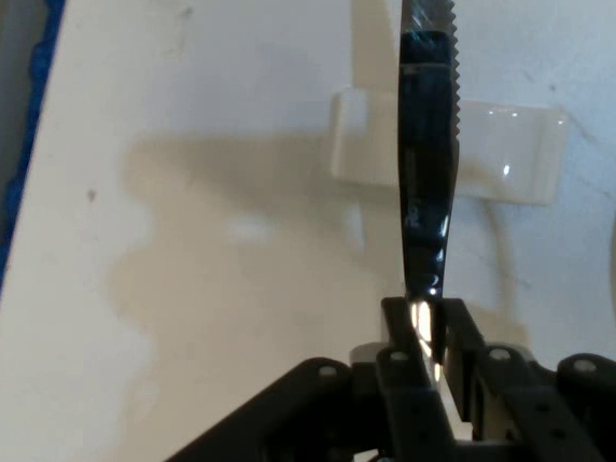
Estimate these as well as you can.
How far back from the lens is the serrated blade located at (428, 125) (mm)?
about 173mm
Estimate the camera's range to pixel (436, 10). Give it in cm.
about 17.1cm
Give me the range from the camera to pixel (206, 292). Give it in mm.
about 249mm
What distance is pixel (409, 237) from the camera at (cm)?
about 18.0cm
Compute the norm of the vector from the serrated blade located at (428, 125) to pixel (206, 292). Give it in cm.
about 11.6cm
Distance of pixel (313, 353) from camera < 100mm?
no
